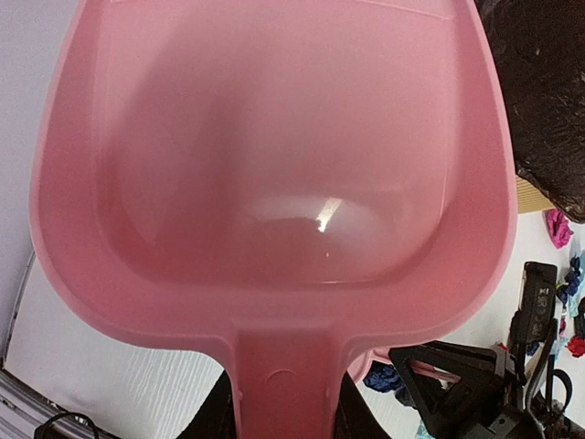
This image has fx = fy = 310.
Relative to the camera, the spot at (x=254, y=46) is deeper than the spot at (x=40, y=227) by 0.035m.
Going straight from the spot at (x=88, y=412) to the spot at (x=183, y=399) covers 0.110m.
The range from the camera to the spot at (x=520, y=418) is 0.125m.
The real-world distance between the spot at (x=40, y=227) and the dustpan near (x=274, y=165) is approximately 0.072m.
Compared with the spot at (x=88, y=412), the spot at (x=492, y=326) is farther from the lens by 0.096m.
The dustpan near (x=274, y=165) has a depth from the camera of 0.099m.
